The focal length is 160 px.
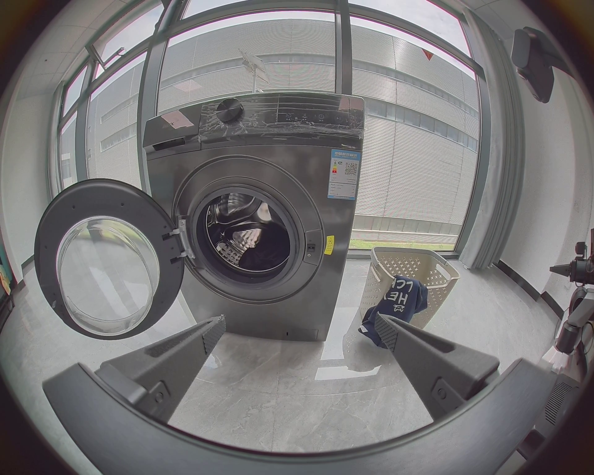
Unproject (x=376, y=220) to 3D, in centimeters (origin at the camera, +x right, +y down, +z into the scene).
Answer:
(63.5, -13.3, 119.9)

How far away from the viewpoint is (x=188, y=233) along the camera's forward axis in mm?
425

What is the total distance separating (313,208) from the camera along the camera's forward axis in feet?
1.23

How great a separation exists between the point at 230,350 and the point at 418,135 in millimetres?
1754

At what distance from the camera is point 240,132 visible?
0.977 ft

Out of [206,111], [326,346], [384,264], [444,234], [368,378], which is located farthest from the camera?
[444,234]

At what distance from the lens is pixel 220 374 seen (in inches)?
17.53

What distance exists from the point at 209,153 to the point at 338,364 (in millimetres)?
809

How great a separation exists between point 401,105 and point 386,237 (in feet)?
3.45

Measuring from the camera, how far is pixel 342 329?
2.200ft

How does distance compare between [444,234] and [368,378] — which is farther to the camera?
[444,234]

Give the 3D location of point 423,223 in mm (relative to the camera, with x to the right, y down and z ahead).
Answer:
(1122, -121, 1198)

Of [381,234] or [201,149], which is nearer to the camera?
[201,149]

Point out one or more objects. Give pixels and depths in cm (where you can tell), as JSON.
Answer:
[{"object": "grey washing machine", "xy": [267, 154], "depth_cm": 32.3}, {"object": "drum", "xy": [251, 237]}, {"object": "navy shirt", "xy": [400, 303], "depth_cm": 46.4}, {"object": "cream laundry basket", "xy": [445, 273]}]

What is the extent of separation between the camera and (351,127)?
281 millimetres

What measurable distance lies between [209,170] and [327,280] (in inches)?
16.94

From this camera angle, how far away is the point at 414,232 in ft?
4.04

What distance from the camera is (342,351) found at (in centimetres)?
56.6
